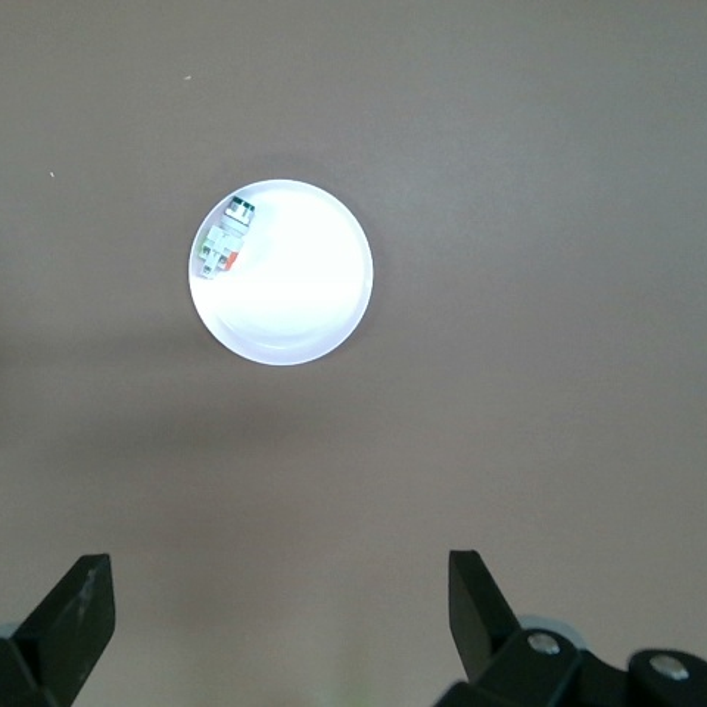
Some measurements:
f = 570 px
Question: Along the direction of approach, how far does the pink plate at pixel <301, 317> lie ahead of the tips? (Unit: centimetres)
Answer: 43.7

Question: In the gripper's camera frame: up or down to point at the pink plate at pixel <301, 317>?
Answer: up

